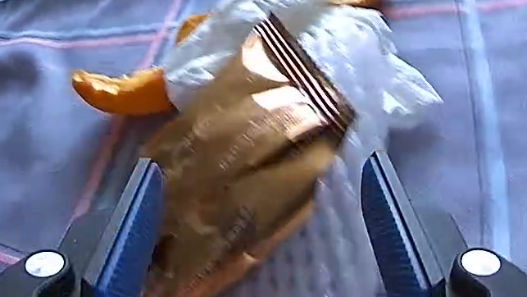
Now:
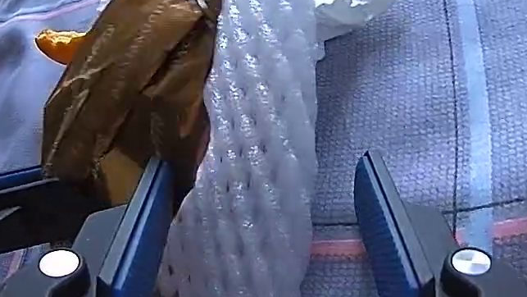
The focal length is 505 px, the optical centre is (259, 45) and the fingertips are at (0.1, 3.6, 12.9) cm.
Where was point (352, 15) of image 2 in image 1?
[401, 121]
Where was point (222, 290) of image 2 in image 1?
out of view
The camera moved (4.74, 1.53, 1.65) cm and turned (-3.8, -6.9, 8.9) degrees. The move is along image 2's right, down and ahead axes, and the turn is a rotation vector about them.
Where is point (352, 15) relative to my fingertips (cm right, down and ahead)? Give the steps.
Match in image 1: (401, 121)
Lens distortion: small
With the camera's turn undone = (401, 121) rotated by (3.8, 6.9, -8.9) degrees = (476, 61)
Disparity in x = 476 - 352 = 124 px
Pixels from centre = 476 - 259 = 217 px
Depth = (focal length · move right - pixels from centre · move ahead) / disparity = (505 · 4.74 - 217 · 1.65) / 124 = (2393.7 - 358.05) / 124 = 2035.65 / 124 = 16.4 cm
Right of the camera = (x - centre x) · depth / focal length = (352 - 259) · 16.4 / 505 = 3.0 cm
Down from the camera = (y - centre y) · depth / focal length = (15 - 45) · 16.4 / 505 = -1.0 cm
From the fingertips = (right, down, depth) - fingertips = (3.0, -1.0, 16.4) - (0.1, 3.6, 12.9) = (2.9, -4.6, 3.5) cm
Would the fingertips close on that exact spot? no
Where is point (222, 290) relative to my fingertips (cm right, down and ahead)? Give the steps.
Match in image 1: out of view, so can't triangulate
Depth ≈ 11.4 cm
Right of the camera ≈ -0.9 cm
Down from the camera ≈ 6.0 cm
From the fingertips = (right, down, depth) - fingertips = (-0.9, 6.0, 11.4) - (0.1, 3.6, 12.9) = (-1.0, 2.4, -1.5) cm
Would the fingertips close on that exact spot? no
